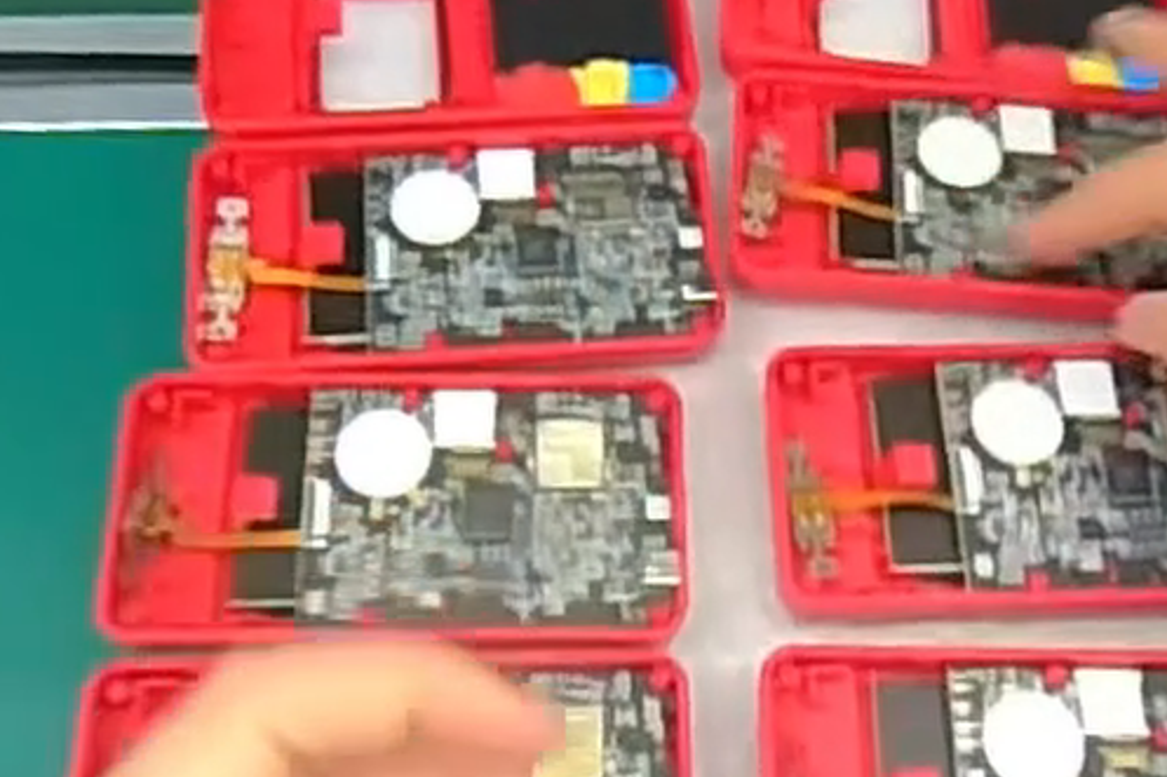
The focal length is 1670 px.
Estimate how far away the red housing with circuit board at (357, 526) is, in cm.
36.1
